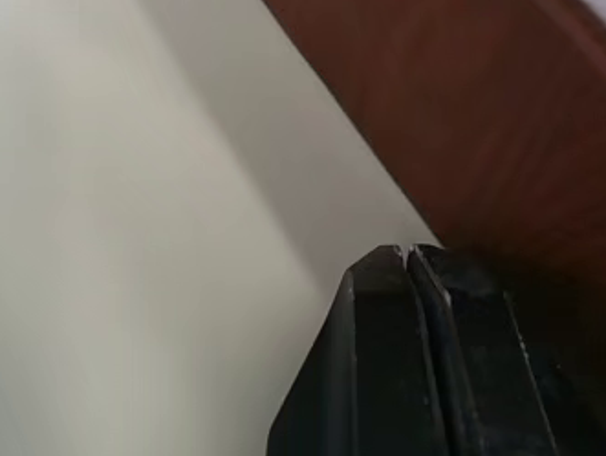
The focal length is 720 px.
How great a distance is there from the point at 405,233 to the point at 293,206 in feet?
0.058

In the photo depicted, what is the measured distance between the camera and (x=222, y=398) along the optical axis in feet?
0.318

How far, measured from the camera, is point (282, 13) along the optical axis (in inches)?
4.93

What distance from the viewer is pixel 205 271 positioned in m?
0.106

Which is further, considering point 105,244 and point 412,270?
point 105,244

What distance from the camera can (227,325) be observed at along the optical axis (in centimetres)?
10.2

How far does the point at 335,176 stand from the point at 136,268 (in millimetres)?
33

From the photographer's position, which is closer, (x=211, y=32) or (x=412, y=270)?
(x=412, y=270)

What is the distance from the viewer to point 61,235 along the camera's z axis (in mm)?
108

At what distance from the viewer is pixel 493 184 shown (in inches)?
3.26

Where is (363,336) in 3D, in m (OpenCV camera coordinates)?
(0.006, 0.010, 0.067)

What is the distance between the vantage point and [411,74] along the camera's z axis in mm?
92

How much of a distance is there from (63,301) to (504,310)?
0.201 ft

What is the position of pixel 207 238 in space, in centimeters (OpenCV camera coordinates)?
(-1.4, 0.1, 10.8)

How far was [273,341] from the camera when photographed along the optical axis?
3.98 inches

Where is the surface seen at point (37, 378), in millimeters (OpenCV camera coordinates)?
(-35, 20, 98)

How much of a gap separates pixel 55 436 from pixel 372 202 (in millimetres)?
55

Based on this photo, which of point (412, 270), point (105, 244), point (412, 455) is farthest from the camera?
point (105, 244)

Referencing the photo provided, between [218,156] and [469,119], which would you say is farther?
[218,156]

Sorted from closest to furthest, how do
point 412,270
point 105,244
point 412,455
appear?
point 412,455 → point 412,270 → point 105,244

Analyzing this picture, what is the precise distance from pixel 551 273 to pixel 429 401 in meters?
0.025

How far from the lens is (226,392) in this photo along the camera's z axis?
3.84 inches
